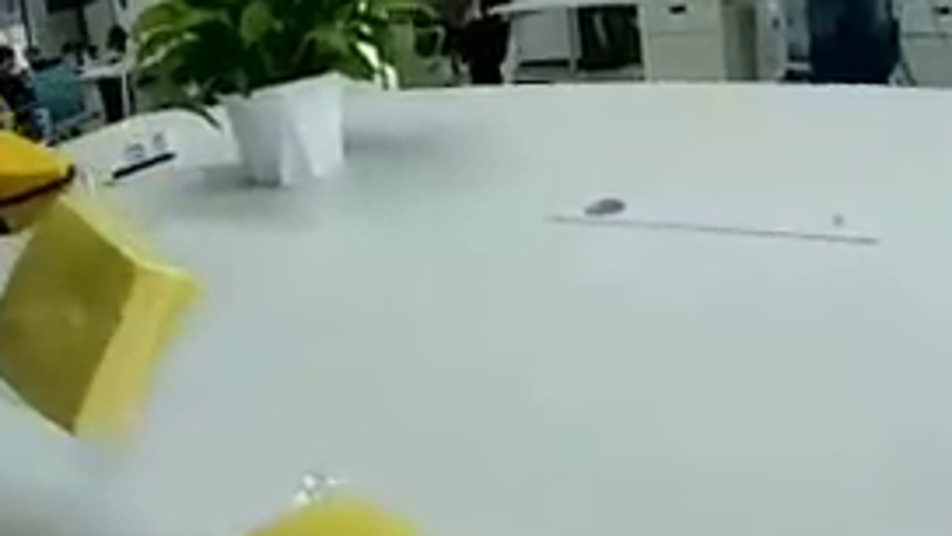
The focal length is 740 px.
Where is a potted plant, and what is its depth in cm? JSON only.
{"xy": [257, 33], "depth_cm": 76.0}
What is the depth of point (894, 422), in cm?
32.9
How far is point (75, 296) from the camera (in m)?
0.25
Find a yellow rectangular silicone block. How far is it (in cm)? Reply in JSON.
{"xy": [92, 310], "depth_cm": 25.0}
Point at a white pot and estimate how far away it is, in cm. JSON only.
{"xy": [288, 127], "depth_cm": 88.4}
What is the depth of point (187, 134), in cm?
144.9
